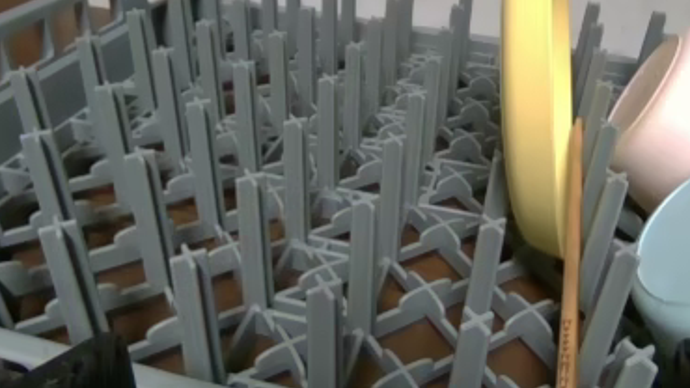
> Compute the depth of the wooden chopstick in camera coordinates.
10.5 inches.
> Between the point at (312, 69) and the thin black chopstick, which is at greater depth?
Not in this picture.
